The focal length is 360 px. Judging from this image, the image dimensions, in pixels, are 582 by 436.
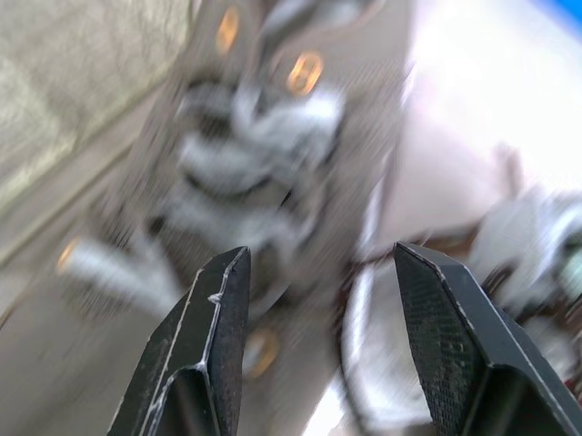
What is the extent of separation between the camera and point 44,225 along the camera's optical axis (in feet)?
0.448

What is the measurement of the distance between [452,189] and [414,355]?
135mm

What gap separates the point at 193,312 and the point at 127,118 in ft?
0.400

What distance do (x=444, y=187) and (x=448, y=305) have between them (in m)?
0.142

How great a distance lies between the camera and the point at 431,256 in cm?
8.2

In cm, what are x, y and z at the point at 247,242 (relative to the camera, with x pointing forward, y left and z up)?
(13.7, 1.7, -0.8)

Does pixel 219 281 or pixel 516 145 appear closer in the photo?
pixel 219 281

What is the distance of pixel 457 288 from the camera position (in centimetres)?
7.0

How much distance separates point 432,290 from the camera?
7.4 cm

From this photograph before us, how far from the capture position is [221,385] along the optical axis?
0.215 feet

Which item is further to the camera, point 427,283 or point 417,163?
point 417,163

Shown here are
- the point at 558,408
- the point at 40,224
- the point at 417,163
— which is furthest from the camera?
the point at 417,163

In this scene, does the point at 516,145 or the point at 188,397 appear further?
the point at 516,145

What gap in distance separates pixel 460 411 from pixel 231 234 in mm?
94

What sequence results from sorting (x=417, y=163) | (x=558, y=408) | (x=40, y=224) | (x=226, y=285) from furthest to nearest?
(x=417, y=163), (x=40, y=224), (x=226, y=285), (x=558, y=408)

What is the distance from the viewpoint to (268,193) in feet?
0.476

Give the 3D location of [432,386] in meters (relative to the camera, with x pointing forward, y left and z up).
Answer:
(0.074, -0.030, -0.035)

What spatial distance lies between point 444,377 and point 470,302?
0.052ft

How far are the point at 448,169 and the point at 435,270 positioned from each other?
14.3cm

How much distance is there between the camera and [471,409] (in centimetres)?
6.1

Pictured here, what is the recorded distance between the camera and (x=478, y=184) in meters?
0.201

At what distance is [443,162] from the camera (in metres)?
0.200

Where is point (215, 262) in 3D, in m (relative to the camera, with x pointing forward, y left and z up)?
(0.082, 0.017, -0.010)
